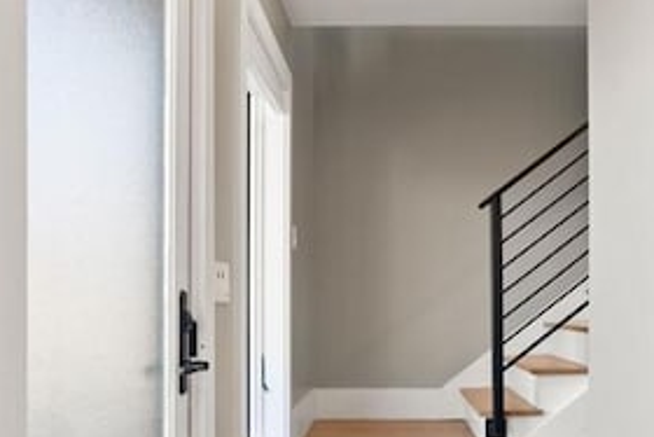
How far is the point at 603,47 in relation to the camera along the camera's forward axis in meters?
2.18

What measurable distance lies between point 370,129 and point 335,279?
90 cm

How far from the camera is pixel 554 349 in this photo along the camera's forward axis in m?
4.42

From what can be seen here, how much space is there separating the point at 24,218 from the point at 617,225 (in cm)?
147

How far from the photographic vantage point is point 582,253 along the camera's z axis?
4.62 m

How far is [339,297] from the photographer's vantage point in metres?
4.75

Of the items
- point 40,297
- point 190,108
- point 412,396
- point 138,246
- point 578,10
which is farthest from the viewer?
point 412,396

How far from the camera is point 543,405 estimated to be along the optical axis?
3523mm

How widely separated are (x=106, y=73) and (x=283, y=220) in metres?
2.08

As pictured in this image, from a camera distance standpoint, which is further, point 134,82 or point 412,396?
point 412,396

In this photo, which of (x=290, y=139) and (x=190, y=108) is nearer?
(x=190, y=108)

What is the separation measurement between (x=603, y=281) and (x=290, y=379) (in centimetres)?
177

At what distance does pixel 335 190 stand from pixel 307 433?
56.9 inches

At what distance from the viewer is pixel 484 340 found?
183 inches

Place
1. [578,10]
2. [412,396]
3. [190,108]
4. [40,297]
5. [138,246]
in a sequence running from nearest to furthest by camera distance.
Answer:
[40,297] → [138,246] → [190,108] → [578,10] → [412,396]

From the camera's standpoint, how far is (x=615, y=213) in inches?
79.8

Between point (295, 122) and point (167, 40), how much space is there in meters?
2.28

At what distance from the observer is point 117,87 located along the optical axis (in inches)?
61.9

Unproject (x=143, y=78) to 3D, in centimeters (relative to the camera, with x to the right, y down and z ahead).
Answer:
(-36, -27, 172)

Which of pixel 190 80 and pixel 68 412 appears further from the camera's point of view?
pixel 190 80

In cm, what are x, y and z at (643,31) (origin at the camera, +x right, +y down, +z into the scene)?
(71, -42, 183)

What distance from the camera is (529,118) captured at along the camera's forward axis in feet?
15.7

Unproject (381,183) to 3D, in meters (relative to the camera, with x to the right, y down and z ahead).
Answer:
(0.33, -0.20, 4.82)
